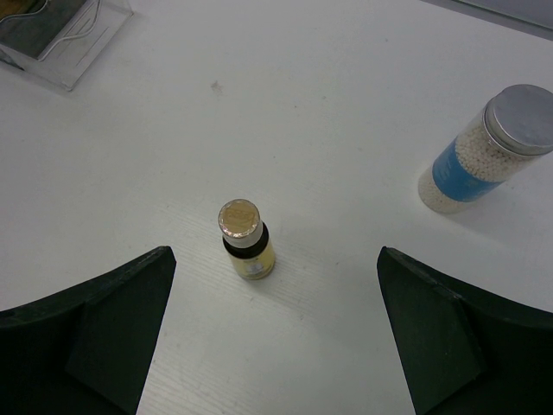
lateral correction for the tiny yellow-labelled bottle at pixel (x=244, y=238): Left.
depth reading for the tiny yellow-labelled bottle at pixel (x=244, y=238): 22.3 centimetres.
